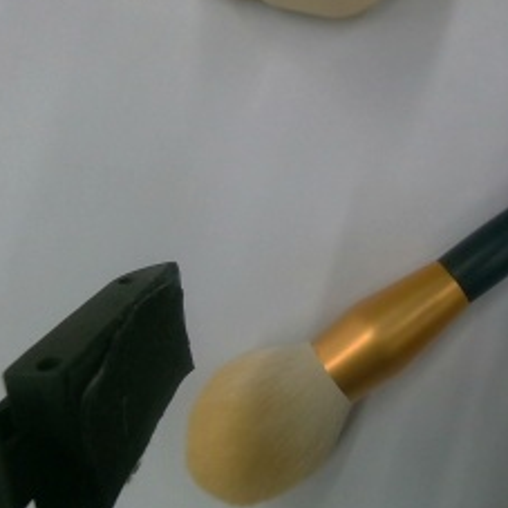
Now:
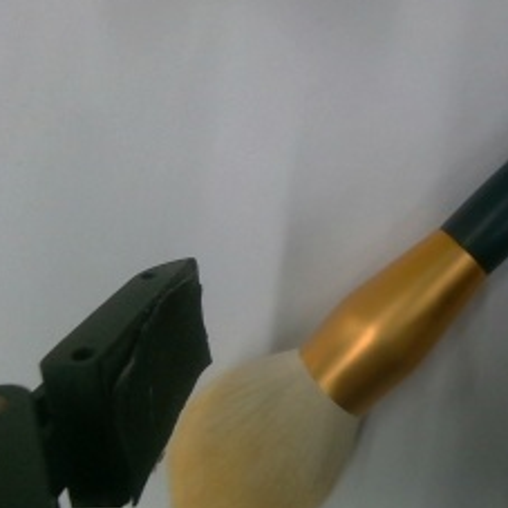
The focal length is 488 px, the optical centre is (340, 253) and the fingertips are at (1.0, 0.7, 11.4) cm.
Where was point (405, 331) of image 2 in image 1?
[399, 335]
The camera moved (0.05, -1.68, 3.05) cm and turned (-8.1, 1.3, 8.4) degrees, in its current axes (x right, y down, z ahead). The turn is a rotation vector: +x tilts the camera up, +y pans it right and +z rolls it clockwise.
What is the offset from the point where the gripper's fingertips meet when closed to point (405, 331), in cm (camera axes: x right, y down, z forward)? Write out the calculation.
In image 1: (399, 335)
Lens distortion: small
With the camera's turn undone = (399, 335) rotated by (8.1, -1.3, -8.4) degrees = (393, 257)
Disparity in y = 257 - 331 = -74 px
Pixels from centre = 257 - 253 = 4 px
Depth = (focal length * move down - pixels from centre * move ahead) / disparity = (488 * (-1.68) - 4 * 3.05) / (-74) = (-819.84 - 12.2) / (-74) = -832.04 / (-74) = 11.2 cm
Right of the camera = (x - centre x) * depth / focal length = (405 - 340) * 11.2 / 488 = 1.5 cm
Down from the camera = (y - centre y) * depth / focal length = (331 - 253) * 11.2 / 488 = 1.8 cm
Offset = (right, down, depth) - fingertips = (1.5, 1.8, 11.2) - (1.0, 0.7, 11.4) = (0.5, 1.1, -0.2) cm
Between the fingers? yes
